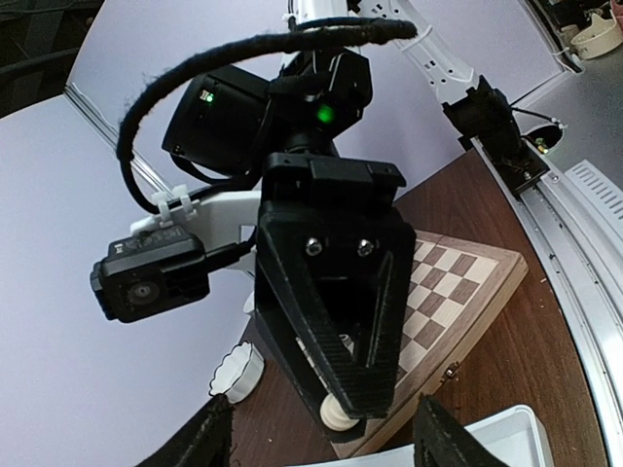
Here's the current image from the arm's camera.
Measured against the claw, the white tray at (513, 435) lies right.
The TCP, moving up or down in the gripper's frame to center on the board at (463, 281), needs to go 9.4 centimetres down.
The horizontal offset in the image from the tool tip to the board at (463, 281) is 15.8 centimetres right.
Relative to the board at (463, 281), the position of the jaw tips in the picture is lower.
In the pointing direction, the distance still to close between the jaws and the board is 23.4 centimetres.
